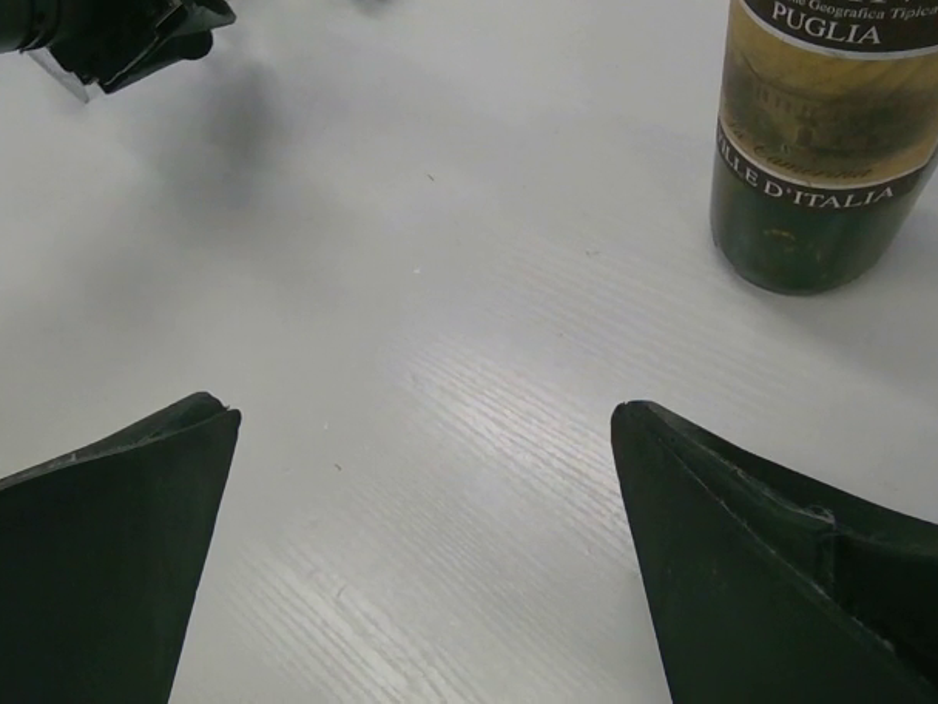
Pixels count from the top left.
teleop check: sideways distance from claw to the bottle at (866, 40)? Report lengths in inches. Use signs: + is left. -4
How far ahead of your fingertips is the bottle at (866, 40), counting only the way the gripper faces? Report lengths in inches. 3
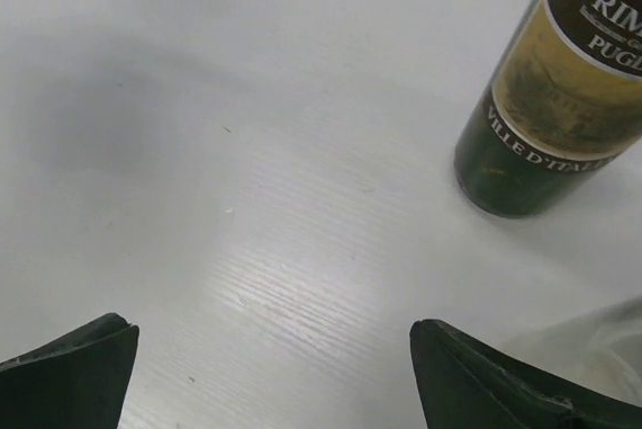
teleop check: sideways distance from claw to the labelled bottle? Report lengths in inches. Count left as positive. -5
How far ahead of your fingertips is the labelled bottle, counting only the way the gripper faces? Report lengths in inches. 3
